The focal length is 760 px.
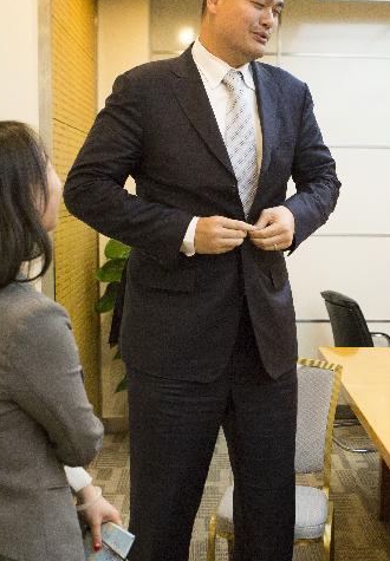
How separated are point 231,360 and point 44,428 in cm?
90

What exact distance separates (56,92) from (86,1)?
121cm

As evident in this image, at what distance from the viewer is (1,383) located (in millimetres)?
1118

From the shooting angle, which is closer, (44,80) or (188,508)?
(188,508)

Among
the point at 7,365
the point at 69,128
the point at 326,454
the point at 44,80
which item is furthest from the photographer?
the point at 69,128

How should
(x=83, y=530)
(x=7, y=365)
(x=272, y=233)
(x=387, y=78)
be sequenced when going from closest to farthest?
(x=7, y=365) < (x=83, y=530) < (x=272, y=233) < (x=387, y=78)

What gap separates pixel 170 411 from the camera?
200 centimetres

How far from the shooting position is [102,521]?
139cm

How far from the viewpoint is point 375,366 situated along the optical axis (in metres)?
3.27

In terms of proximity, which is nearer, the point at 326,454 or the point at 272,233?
the point at 272,233

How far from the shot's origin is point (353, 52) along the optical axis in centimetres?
509

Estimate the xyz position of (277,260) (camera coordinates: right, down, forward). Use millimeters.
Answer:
(222, -53, 2041)

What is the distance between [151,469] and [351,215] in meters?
3.52

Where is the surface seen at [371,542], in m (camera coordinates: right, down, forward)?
(0.77, 1.14, 3.21)

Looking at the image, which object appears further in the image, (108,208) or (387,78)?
(387,78)

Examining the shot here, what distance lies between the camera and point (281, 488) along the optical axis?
218 centimetres

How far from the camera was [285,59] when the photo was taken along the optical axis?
509cm

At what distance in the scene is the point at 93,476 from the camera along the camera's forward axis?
415 cm

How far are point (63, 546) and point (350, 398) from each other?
1.72 meters

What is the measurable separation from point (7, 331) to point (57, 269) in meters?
2.67

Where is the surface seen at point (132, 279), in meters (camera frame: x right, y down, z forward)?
(-0.17, 0.00, 2.06)

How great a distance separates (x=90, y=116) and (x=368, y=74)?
6.16 ft

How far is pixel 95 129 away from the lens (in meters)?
1.99
